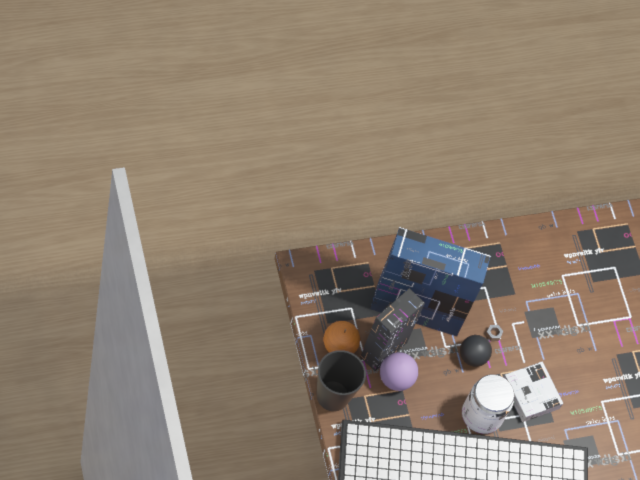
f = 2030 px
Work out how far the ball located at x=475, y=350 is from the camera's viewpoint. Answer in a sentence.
Along the camera's viewing axis, the ball located at x=475, y=350 is 3.54 m out.
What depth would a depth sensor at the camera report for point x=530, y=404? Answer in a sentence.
The image puts point x=530, y=404 at a depth of 3.54 m.
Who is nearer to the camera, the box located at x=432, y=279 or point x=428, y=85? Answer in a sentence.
Of the box located at x=432, y=279 and point x=428, y=85, the lower depth value goes to the box located at x=432, y=279.
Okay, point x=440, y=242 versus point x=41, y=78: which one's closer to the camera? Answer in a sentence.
In the comparison between point x=440, y=242 and point x=41, y=78, the closer to the camera is point x=440, y=242.
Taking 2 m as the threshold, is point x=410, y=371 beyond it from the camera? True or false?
True.
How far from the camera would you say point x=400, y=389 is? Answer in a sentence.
The distance between the camera and point x=400, y=389 comes out to 3.51 m.
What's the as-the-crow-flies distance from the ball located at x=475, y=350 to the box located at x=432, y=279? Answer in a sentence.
The actual distance between the ball located at x=475, y=350 and the box located at x=432, y=279 is close to 0.17 m.
